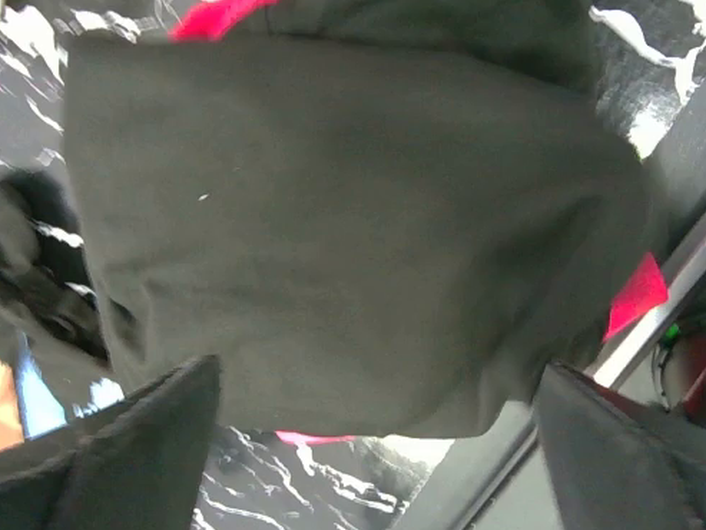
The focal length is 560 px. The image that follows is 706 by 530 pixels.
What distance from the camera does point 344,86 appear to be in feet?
0.644

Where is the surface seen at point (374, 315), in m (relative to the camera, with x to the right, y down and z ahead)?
(0.009, 0.020, 0.220)

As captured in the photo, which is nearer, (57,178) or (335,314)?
(335,314)

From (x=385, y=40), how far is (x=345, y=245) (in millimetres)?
74

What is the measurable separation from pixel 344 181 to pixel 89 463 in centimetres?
13.6

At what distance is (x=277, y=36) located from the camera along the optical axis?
20.8 centimetres

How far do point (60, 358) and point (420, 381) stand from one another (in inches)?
10.58

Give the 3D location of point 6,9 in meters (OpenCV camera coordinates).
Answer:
(-0.210, -0.155, 0.358)

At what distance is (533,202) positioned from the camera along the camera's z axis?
18.6 centimetres

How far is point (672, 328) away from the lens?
273 mm

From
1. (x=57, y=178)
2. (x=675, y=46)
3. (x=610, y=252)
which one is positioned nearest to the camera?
(x=610, y=252)

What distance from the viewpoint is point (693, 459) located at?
76mm

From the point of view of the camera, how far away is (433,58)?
198 mm

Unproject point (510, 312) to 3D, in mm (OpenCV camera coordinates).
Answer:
(59, 18, 206)

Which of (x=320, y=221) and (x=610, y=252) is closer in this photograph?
(x=610, y=252)

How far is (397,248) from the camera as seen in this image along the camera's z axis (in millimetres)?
208

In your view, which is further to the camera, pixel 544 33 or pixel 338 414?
pixel 338 414

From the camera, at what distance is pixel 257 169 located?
0.206m

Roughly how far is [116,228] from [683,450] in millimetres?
219

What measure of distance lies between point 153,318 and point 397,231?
11.9 centimetres

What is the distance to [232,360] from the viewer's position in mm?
245

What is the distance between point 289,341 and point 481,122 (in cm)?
11.8

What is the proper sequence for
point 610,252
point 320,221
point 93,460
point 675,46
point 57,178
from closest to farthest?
point 93,460
point 610,252
point 320,221
point 675,46
point 57,178
